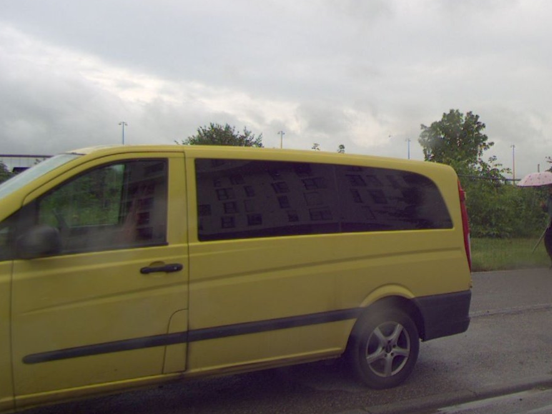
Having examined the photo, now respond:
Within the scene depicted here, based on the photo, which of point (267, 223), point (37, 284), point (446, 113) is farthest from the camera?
point (446, 113)

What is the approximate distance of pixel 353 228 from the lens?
4877 mm

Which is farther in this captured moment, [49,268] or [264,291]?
[264,291]

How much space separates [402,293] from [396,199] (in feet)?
2.44

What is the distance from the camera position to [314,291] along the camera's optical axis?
15.4 ft

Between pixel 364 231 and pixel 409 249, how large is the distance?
0.47 metres

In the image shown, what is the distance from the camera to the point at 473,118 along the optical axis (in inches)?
3002

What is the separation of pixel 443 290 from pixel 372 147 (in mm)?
1358

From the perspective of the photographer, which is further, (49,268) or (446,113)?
(446,113)

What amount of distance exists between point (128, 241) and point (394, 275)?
6.76ft

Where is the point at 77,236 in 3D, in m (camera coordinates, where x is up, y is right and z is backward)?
(-0.18, -1.22, -4.09)

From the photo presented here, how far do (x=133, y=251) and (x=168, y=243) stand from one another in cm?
23

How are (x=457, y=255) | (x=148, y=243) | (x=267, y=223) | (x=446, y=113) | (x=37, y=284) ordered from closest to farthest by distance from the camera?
(x=37, y=284)
(x=148, y=243)
(x=267, y=223)
(x=457, y=255)
(x=446, y=113)

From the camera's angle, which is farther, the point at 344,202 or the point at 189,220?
the point at 344,202

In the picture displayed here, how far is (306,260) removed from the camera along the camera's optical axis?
15.3ft

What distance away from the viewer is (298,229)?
462 cm

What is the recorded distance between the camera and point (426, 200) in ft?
17.7

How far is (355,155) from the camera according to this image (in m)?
5.02

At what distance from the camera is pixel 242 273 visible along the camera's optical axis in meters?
4.46

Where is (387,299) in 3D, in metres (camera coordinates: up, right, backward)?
(-0.76, 0.96, -5.22)

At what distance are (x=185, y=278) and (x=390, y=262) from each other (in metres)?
1.67

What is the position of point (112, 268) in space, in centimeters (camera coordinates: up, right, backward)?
(-38, -102, -412)

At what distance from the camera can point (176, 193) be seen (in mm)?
4350
